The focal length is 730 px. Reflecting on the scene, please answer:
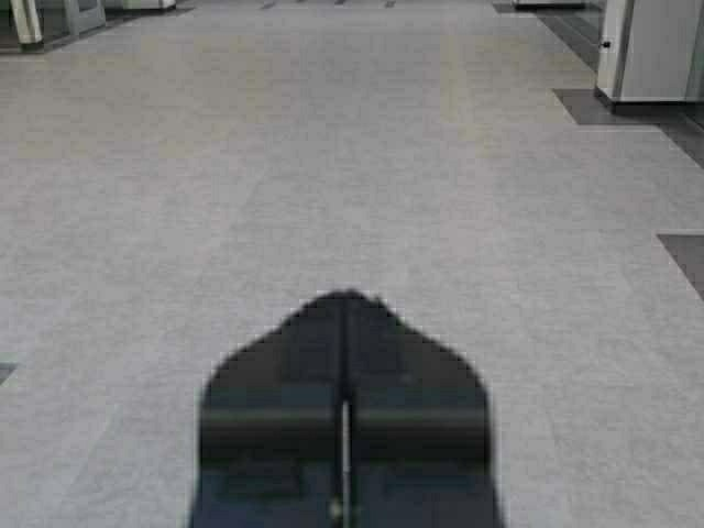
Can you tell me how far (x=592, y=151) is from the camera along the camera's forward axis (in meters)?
3.762

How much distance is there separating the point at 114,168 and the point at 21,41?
4404 millimetres

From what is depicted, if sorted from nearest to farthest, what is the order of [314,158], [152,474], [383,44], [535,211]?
[152,474] → [535,211] → [314,158] → [383,44]

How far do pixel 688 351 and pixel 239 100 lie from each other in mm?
3593

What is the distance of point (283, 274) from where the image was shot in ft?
8.437

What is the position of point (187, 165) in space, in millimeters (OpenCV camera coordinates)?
(-838, -599, 3694)

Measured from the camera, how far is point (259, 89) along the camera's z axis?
17.018ft

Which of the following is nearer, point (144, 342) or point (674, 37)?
point (144, 342)

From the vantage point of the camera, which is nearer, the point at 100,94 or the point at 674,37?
the point at 674,37

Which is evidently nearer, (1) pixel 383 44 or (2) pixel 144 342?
(2) pixel 144 342

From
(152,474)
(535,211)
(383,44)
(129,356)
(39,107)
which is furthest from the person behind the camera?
(383,44)

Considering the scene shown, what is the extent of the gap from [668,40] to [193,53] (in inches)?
160.66

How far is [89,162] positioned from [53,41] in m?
4.351

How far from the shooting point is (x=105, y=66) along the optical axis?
241.44 inches

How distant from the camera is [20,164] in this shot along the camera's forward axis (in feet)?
12.502

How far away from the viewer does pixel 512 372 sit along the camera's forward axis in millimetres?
2010

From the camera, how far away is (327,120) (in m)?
4.378

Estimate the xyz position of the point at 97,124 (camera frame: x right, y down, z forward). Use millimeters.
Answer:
(-1564, -973, 4461)

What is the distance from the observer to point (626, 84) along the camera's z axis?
439.4cm

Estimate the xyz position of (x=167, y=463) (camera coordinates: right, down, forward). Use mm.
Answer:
(-437, 425, 1720)

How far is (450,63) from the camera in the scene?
5.905 m

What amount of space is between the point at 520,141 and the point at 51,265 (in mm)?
2476

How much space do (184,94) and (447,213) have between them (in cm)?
281.4
